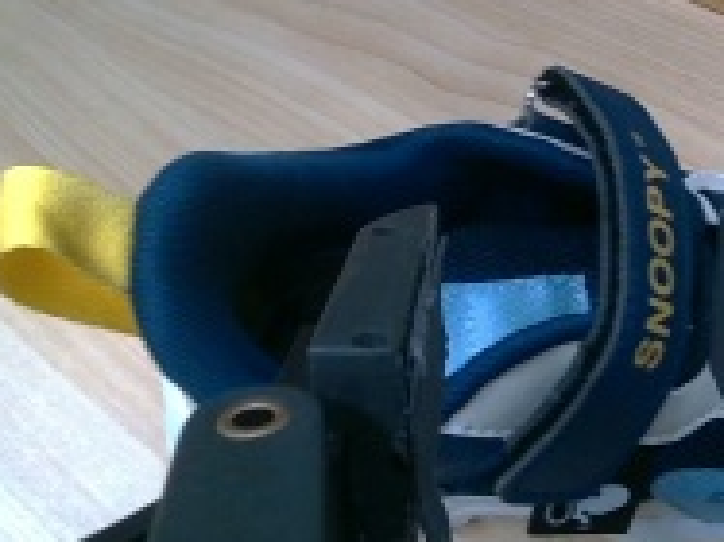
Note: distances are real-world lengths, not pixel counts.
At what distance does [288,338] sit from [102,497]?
0.094 m

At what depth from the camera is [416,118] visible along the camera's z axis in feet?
0.931

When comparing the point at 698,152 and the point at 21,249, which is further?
the point at 698,152

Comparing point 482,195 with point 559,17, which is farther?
point 559,17

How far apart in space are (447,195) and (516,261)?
2.1cm

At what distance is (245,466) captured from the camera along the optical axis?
2.66 inches

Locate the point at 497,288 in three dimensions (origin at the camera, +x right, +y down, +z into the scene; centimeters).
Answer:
(3.0, 0.4, 18.3)

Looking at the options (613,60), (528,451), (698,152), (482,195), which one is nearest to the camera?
(528,451)

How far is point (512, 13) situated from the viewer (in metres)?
0.295

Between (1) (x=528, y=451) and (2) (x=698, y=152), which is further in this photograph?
(2) (x=698, y=152)

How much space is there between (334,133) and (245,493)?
9.18 inches

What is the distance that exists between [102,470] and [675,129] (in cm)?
19.9

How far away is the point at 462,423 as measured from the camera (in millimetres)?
148

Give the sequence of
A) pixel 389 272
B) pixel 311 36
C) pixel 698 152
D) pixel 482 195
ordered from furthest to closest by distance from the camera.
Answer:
1. pixel 311 36
2. pixel 698 152
3. pixel 482 195
4. pixel 389 272

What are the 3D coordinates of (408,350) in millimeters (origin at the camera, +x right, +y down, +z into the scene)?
(4, 7, 77)

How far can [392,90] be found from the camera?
11.48 inches

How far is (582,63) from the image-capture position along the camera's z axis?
278mm

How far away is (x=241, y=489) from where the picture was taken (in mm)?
65

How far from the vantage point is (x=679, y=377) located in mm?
157

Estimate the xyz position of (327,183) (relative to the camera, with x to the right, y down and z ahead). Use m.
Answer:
(-0.007, -0.019, 0.185)

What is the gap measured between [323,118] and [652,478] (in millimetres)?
175

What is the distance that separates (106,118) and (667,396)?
0.235 meters

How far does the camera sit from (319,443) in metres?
0.069
